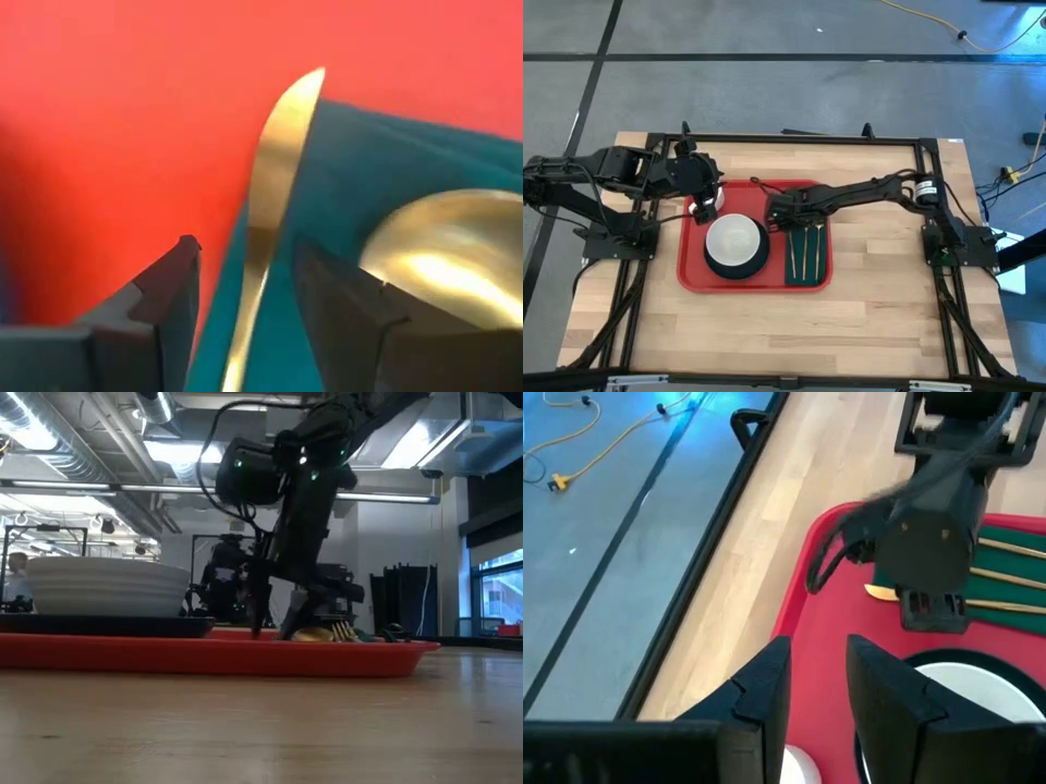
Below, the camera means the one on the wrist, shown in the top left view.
Gripper needs to go left or right to reach the gold spoon at (445, 256)?
Answer:
right
Euclidean distance, fingertips → the gold knife at (267, 196), in centimeters? Round it.
Answer:
2 cm
